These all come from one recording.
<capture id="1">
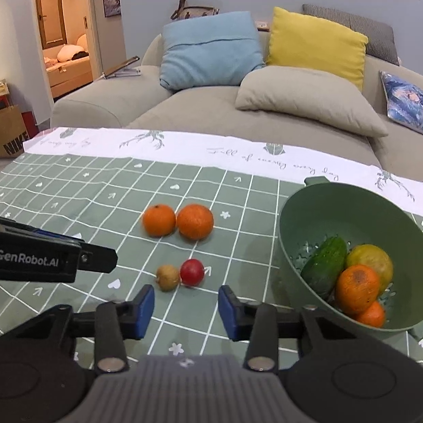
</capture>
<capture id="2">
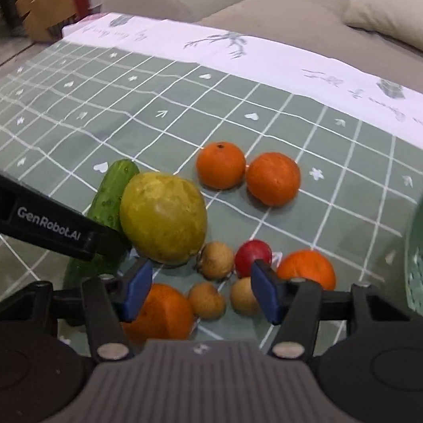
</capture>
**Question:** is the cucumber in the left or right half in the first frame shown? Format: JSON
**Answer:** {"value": "right"}

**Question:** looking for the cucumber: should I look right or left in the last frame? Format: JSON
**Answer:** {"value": "left"}

